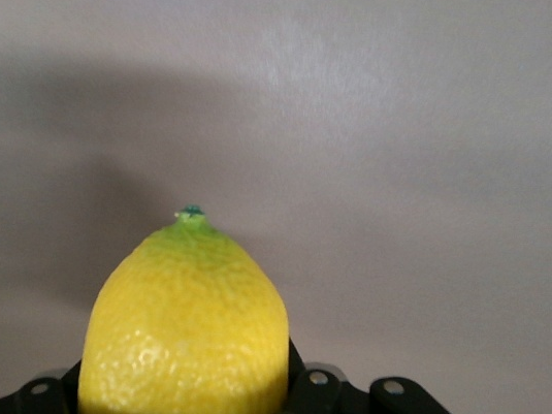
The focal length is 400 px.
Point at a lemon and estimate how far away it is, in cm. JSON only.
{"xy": [186, 353], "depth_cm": 8.9}
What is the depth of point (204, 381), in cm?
8.9
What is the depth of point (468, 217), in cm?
23.0
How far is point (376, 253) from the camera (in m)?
0.234
